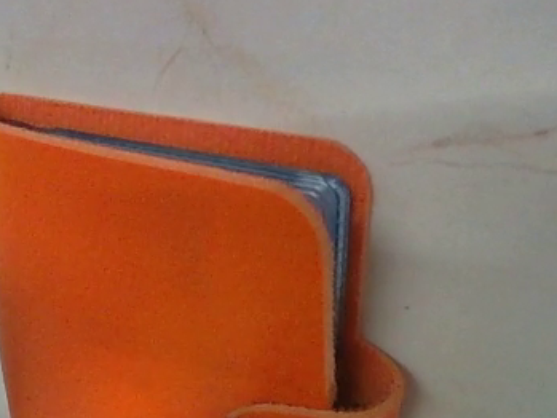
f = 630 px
Prompt: Give me the depth of the card holder @ (146, 295). (in cm)
Response: about 9.4 centimeters

Prompt: Give me the depth of pixel (410, 123). (in cm)
Response: about 8.2 centimeters

Prompt: Give me the depth of pixel (492, 257). (in cm)
Response: about 8.3 centimeters

Prompt: Give me the depth of pixel (208, 391). (in cm)
Response: about 9.6 centimeters

